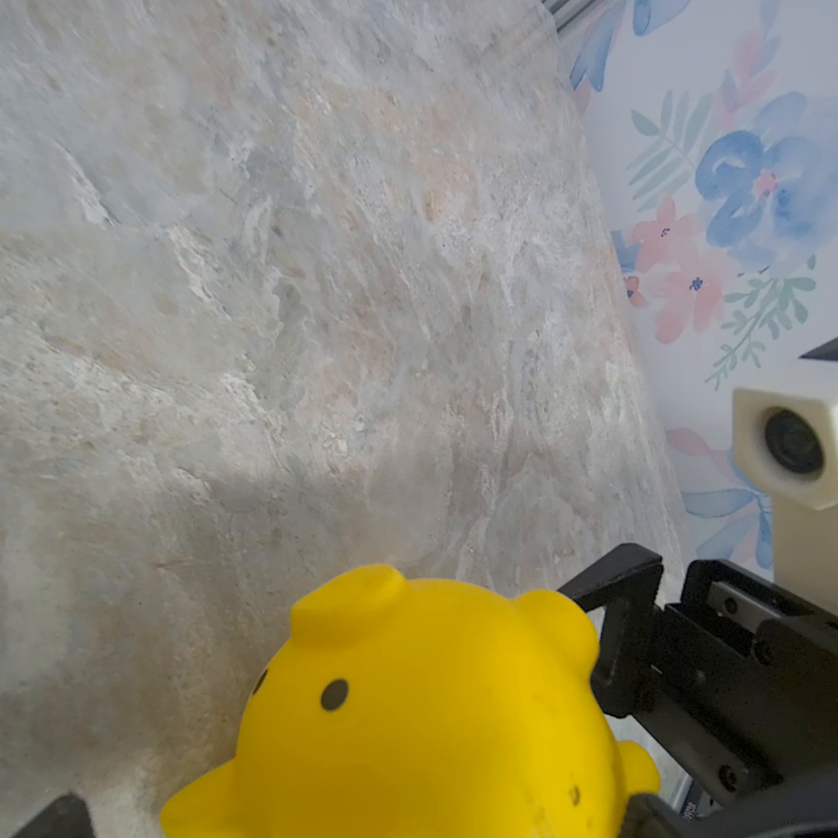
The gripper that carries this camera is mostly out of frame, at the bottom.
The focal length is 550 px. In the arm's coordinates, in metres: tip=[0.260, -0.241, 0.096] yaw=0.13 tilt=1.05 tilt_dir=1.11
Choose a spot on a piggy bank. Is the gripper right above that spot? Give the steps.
Piggy bank: at (430, 779)
Going straight down, the gripper lands at: (146, 776)
Gap right in the picture ≈ 0.019 m
Gap up in the picture ≈ 0.005 m
Picture right, in the arm's axes = (cos(yaw), sin(yaw)) = (cos(0.13), sin(0.13)) = (0.992, 0.130)
Picture up, in the arm's axes = (-sin(yaw), cos(yaw)) = (-0.130, 0.992)
Move = gap right × picture right + gap up × picture up = 0.019 × (0.992, 0.130) + 0.005 × (-0.130, 0.992) = (0.018, 0.007) m
Goal = tip + move = (0.260, -0.241) + (0.018, 0.007) = (0.278, -0.234) m
Length of the move = √(0.018² + 0.007²) = 0.019 m
Lined up (within 0.02 m)? 0.019 < 0.02, so yes
